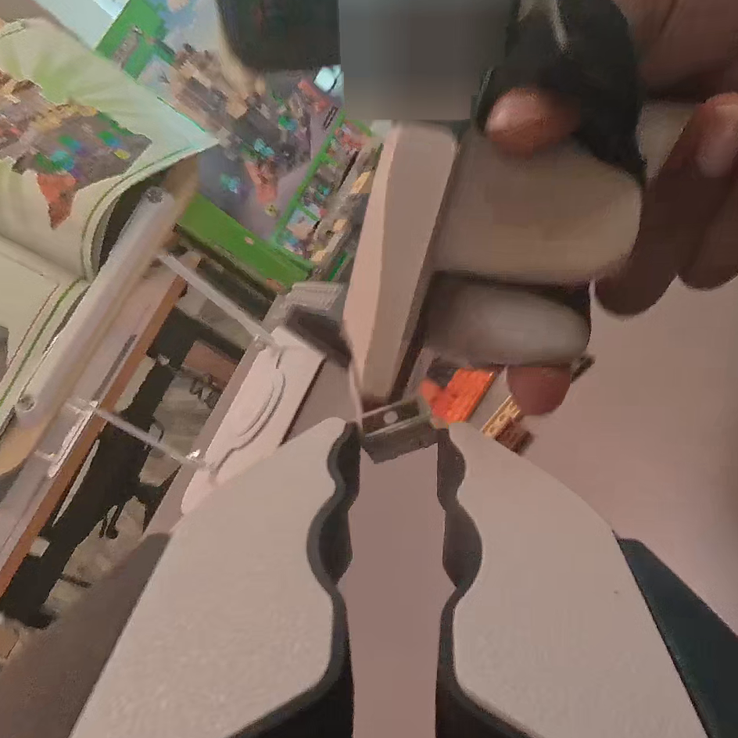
Quick one: depth of the surface at (226,369)?
234.0cm
Quick one: depth of the surface at (721,145)?
15.7cm
Quick one: depth of the surface at (733,461)?
21.1cm
Quick one: depth of the surface at (647,49)?
16.9cm
Quick one: depth of the surface at (115,571)?
8.4cm
Quick one: depth of the surface at (562,472)?
27.0cm
I want to know how far the surface at (678,638) is from the camera.
7.1cm
